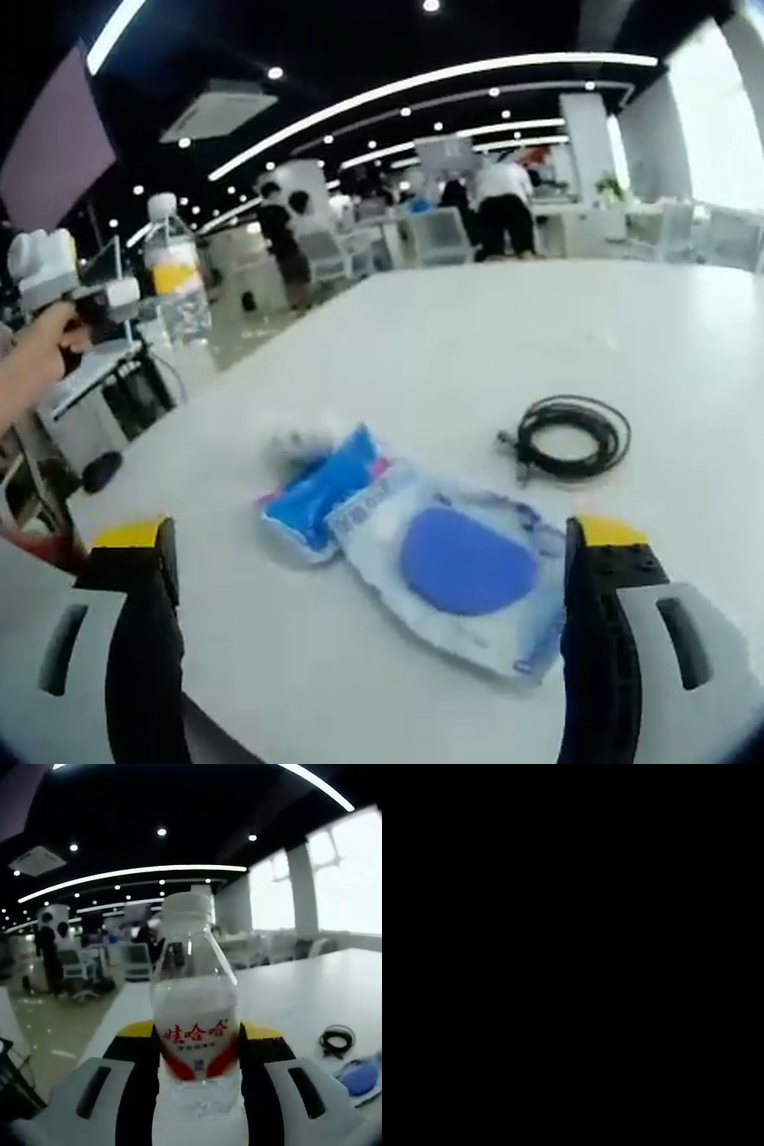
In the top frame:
Prompt: How far away from the viewer does point (307,624) sit?
Response: roughly 0.196 meters

Prompt: Camera distance of the blue packet located at (314,490)?
Response: roughly 0.282 meters

Prompt: Find the distance between point (257,590) and the camera.
Response: roughly 0.228 meters

Prompt: Point (446,153): less than 5.8 meters from camera?
Response: yes

